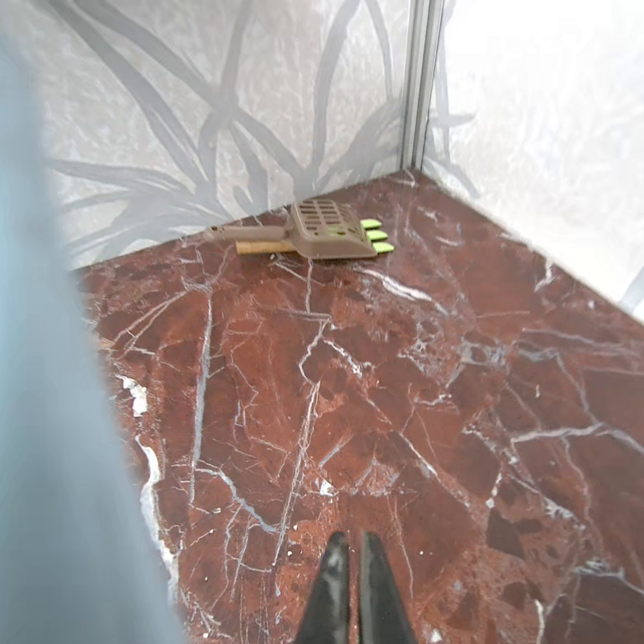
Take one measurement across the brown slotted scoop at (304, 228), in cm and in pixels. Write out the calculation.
True size ≈ 21.2 cm
Endpoints: (209, 228), (377, 228)
Size in the image = 377 - 209 = 168 px
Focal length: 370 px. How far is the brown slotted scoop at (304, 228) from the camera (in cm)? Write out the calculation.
Depth = focal length * true size / size in the image = 370 * 21.2 / 168 = 46.7 cm
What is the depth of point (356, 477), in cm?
28.6
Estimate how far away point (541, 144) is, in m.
0.454
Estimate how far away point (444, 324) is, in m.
0.388
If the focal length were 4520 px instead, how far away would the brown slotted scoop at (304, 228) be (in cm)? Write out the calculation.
Depth = focal length * true size / size in the image = 4520 * 21.2 / 168 = 570.4 cm
